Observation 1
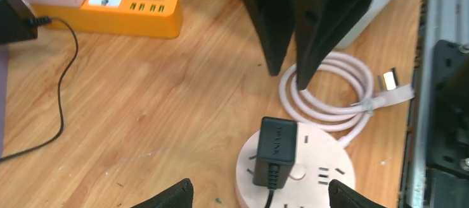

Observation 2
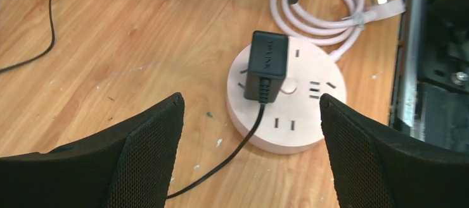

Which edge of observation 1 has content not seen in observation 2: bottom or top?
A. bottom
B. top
B. top
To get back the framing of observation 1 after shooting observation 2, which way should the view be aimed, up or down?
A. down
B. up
B. up
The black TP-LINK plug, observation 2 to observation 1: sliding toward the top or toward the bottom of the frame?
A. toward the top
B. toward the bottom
B. toward the bottom
